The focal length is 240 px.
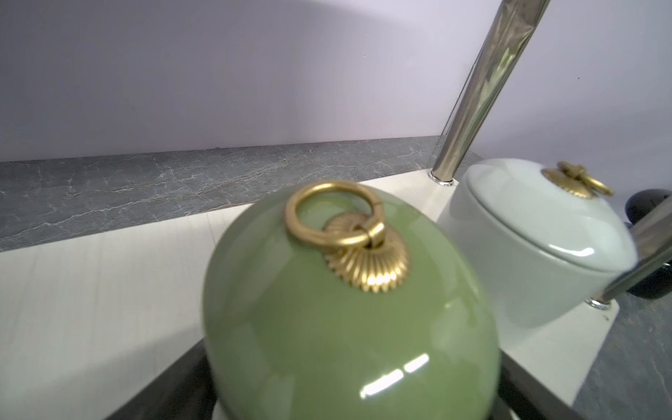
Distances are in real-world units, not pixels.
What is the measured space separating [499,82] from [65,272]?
30.5 centimetres

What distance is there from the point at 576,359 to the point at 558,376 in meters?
0.024

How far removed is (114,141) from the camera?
0.305 m

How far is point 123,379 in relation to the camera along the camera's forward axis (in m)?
0.097

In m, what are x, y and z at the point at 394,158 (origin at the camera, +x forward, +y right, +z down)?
(0.463, 0.113, -0.093)

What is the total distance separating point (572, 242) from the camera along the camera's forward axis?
0.093m

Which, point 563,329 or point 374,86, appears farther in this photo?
point 374,86

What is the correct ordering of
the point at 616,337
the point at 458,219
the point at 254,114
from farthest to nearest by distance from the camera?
the point at 254,114 → the point at 616,337 → the point at 458,219

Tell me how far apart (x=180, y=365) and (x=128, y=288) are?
0.070 meters

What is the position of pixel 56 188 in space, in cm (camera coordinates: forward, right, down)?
(24.2, -27.6, -2.0)

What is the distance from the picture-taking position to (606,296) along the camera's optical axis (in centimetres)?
18.3

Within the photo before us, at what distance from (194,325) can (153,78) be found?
304mm

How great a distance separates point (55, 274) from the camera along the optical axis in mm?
121

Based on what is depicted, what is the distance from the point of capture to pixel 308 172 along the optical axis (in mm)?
364

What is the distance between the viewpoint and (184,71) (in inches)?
11.85

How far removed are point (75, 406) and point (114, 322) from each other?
30 mm

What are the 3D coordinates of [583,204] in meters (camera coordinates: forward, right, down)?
(0.101, 0.106, -0.002)

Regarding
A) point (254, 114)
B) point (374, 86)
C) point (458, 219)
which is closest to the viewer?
point (458, 219)

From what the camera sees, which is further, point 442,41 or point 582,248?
point 442,41

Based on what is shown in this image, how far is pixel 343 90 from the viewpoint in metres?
0.431

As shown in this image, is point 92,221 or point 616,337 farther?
point 616,337

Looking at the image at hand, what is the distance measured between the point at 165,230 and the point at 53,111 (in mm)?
254

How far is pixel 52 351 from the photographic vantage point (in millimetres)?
99
